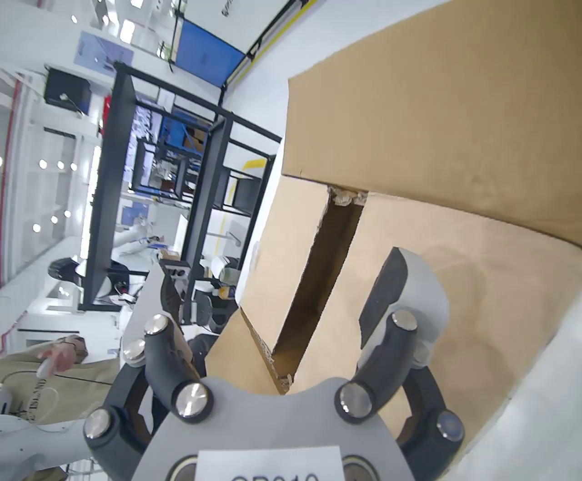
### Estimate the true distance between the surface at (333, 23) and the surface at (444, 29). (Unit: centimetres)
around 189.6 cm

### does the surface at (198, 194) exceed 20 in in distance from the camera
yes

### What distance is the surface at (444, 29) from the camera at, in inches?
around 4.6 in

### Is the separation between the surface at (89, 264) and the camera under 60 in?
yes

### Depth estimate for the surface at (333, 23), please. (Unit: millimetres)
around 1404 mm

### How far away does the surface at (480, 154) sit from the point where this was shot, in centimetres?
around 11.1 cm

